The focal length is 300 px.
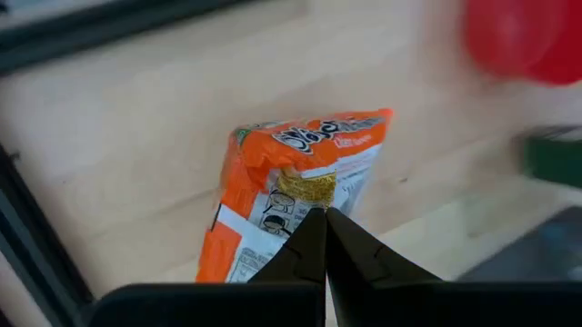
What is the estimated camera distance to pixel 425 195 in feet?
0.83

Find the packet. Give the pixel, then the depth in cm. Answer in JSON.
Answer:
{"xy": [290, 194], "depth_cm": 10.7}

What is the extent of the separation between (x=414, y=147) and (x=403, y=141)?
12 millimetres

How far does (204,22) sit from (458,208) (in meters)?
0.26

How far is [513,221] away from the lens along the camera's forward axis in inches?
11.17

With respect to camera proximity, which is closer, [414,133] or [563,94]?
[414,133]

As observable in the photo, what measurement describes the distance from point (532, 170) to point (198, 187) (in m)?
0.29

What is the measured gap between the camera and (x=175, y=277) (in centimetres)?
21.9

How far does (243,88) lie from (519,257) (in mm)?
315

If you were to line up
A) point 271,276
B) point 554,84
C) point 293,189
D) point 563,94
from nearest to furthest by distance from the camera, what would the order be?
1. point 271,276
2. point 293,189
3. point 554,84
4. point 563,94

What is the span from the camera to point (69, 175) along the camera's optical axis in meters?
0.19

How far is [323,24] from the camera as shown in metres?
0.20

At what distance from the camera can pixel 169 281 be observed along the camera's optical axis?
21.9 centimetres

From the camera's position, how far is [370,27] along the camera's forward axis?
0.698 ft

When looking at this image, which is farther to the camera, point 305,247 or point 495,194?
point 495,194

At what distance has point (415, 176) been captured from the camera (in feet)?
0.81

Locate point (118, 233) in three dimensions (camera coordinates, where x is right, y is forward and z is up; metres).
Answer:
(-0.122, 0.203, -0.047)

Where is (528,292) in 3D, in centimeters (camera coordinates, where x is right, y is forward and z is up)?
(2.8, 3.5, -1.5)
